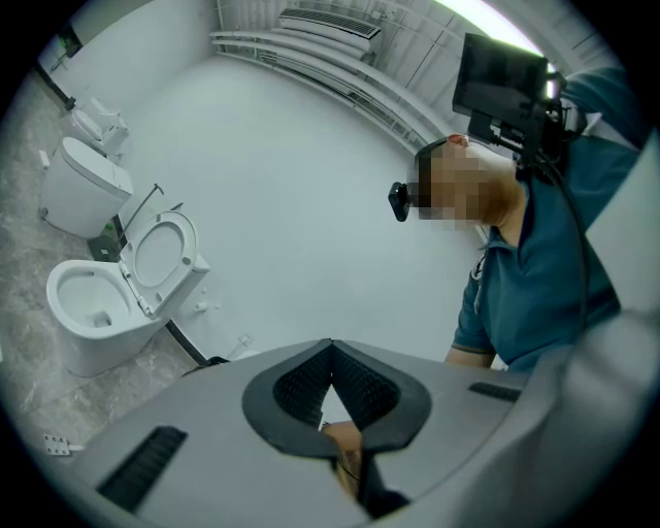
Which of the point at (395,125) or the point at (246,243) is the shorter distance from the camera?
the point at (246,243)
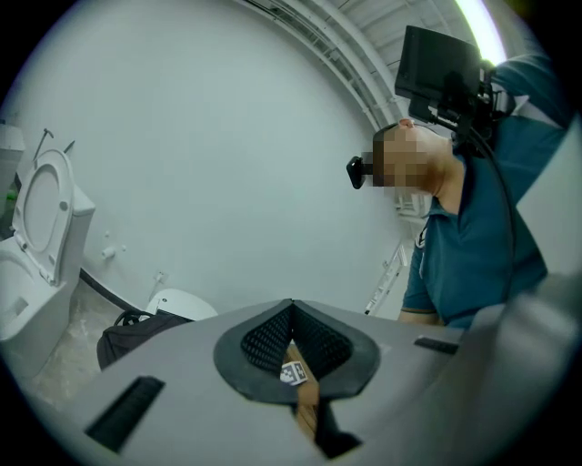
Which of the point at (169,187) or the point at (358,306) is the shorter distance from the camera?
the point at (169,187)
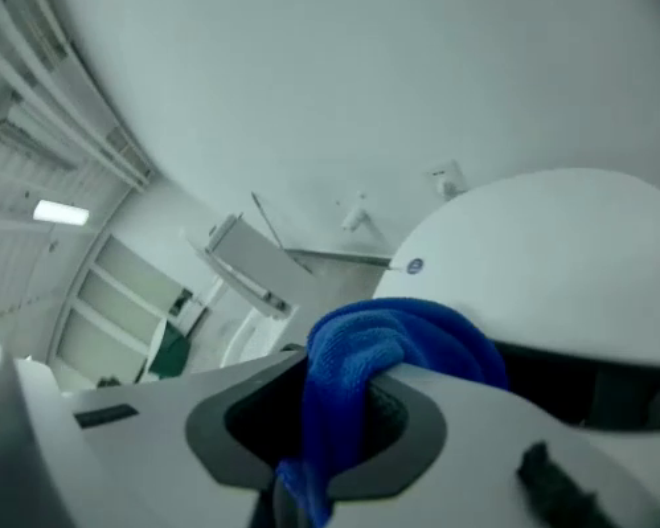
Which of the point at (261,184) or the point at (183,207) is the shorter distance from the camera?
the point at (261,184)
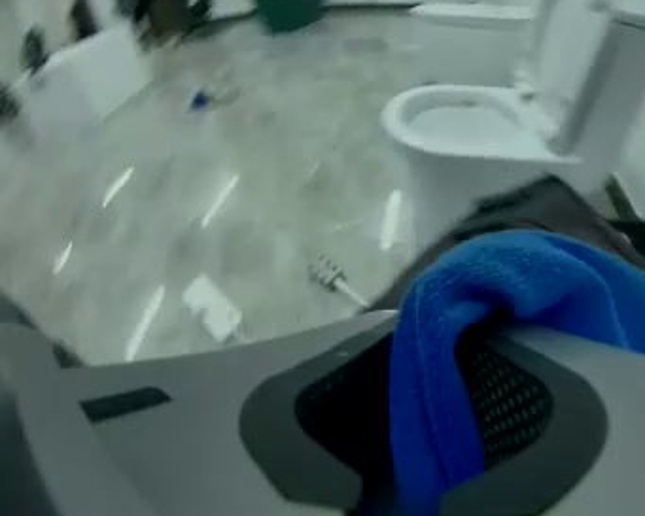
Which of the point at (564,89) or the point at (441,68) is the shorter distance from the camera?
the point at (564,89)
